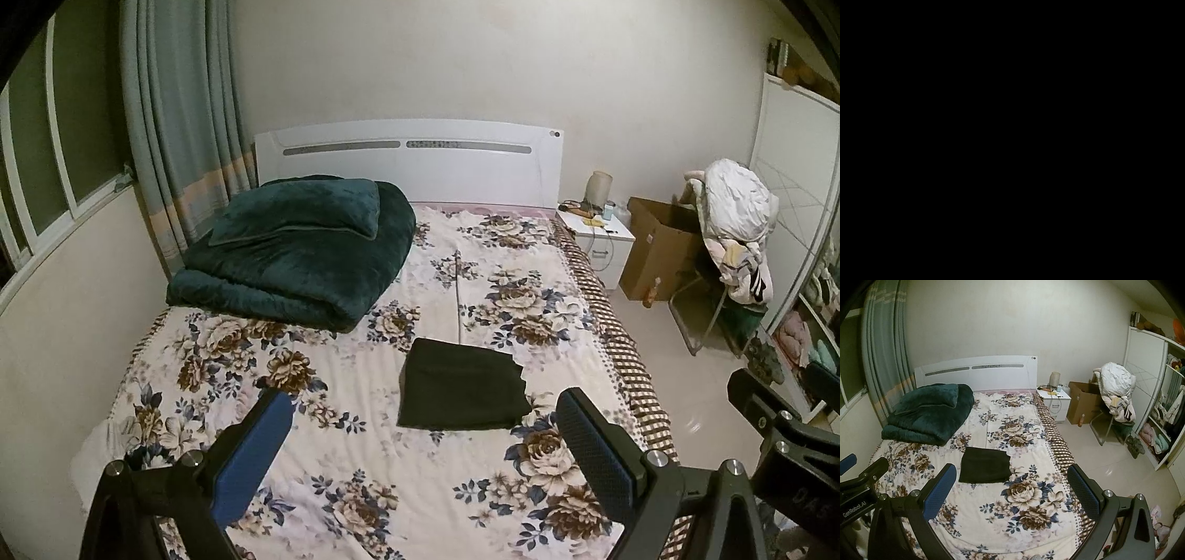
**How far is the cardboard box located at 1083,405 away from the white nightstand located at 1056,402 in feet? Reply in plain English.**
Around 1.5ft, point to point.

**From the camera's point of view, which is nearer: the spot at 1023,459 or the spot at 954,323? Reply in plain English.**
The spot at 1023,459, by the look of it.

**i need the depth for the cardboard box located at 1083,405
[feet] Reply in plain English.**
Approximately 5.5ft.

